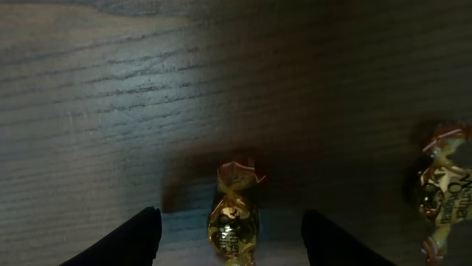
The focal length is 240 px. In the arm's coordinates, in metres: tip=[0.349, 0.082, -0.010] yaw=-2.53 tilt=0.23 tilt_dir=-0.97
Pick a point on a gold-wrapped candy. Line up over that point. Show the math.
Gold-wrapped candy: at (234, 210)
Going straight down, the gripper lands at: (235, 209)
Offset right in the image ≈ 0.000 m
Offset up in the image ≈ 0.005 m
Image right, in the arm's axes = (cos(yaw), sin(yaw)) = (cos(-2.53), sin(-2.53)) = (-0.819, -0.574)
Image up, in the arm's axes = (-sin(yaw), cos(yaw)) = (0.574, -0.819)
Move = offset right × image right + offset up × image up = 0.000 × (-0.819, -0.574) + 0.005 × (0.574, -0.819) = (0.003, -0.004) m
Target = tip + move = (0.349, 0.082) + (0.003, -0.004) = (0.352, 0.078) m
Length of the move = √(0.003² + (-0.004)²) = 0.005 m
Lined up before the move (within 0.02 m)? 0.005 < 0.02, so yes
